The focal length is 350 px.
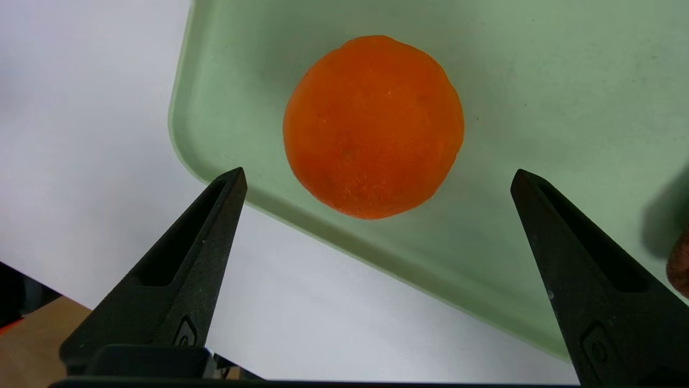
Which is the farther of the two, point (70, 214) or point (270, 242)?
point (70, 214)

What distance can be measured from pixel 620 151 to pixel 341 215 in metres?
0.146

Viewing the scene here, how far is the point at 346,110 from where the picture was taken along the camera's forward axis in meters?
0.118

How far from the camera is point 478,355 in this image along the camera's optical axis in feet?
0.721

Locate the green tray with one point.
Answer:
(538,81)

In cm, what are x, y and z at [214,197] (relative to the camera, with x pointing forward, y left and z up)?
(10.2, 3.9, 0.0)

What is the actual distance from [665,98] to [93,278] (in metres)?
0.383

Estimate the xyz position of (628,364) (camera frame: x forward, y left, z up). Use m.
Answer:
(0.064, -0.052, -0.031)

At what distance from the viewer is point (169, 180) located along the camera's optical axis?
9.11 inches

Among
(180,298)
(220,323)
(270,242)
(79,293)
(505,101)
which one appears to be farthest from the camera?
(79,293)

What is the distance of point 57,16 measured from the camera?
214mm

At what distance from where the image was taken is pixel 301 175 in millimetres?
136

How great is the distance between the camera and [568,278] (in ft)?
0.277

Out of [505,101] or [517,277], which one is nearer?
[505,101]

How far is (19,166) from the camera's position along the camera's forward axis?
0.845 ft

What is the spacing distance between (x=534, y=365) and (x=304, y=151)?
19.7cm

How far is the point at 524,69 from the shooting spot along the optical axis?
0.543ft

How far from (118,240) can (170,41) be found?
0.494 feet
